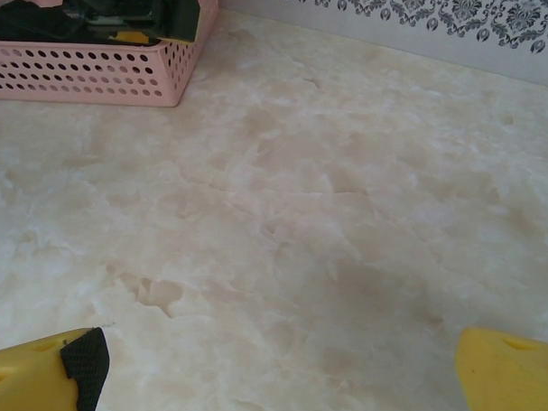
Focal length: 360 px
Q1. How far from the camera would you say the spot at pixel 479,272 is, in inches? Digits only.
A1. 11.3

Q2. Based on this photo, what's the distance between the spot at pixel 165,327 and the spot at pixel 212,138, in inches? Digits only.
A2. 8.2

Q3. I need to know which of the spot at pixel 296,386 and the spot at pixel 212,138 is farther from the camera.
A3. spot at pixel 212,138

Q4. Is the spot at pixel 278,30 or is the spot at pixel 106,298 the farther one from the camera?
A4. spot at pixel 278,30

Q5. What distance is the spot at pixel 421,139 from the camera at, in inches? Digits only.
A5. 14.9

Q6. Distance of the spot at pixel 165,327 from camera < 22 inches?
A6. yes

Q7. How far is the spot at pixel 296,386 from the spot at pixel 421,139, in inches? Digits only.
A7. 10.9

